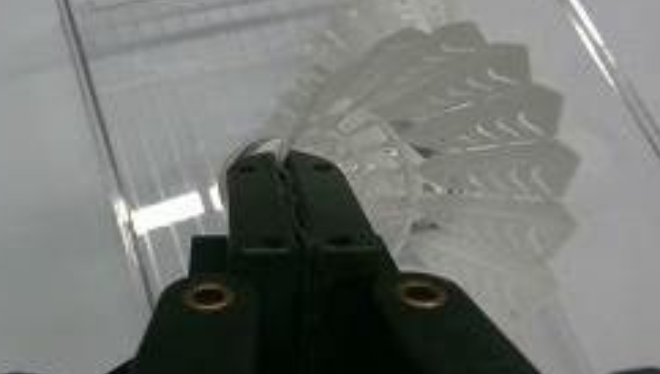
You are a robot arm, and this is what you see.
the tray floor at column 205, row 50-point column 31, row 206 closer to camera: point column 31, row 206
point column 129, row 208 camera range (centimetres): 22
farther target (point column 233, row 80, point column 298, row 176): point column 233, row 80
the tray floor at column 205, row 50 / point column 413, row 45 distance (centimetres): 13
